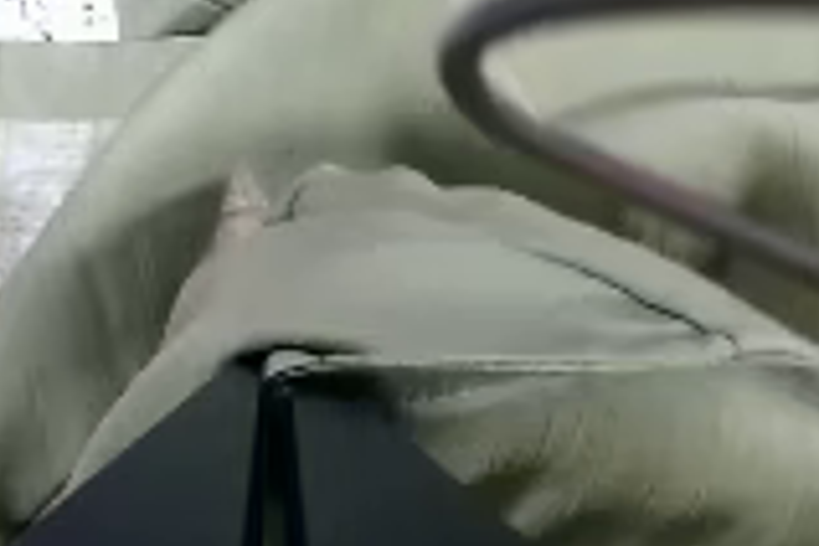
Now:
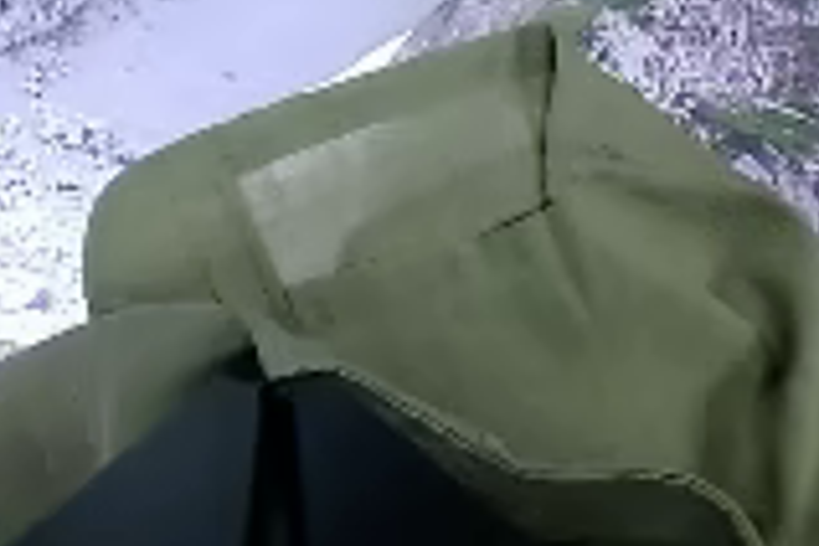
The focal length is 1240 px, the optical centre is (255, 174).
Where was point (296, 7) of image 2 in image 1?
out of view
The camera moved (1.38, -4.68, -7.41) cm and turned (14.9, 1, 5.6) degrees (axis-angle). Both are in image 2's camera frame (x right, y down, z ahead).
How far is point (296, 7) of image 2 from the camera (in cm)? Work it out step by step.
In image 1: out of view, so can't triangulate
Depth by eye ≈ 43.8 cm
